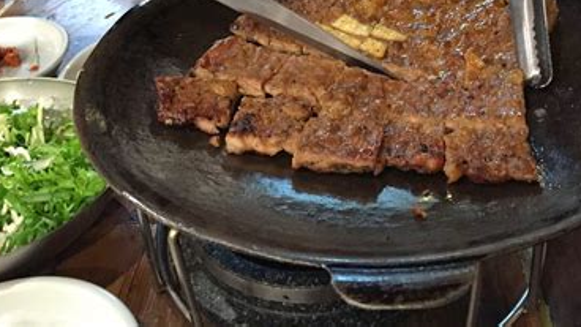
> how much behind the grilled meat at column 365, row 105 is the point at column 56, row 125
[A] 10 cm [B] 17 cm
A
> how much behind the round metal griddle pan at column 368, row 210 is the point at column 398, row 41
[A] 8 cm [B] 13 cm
B
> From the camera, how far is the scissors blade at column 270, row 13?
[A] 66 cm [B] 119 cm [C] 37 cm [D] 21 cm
A
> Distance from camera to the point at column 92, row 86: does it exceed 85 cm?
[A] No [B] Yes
A
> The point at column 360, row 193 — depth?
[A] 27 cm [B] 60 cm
B
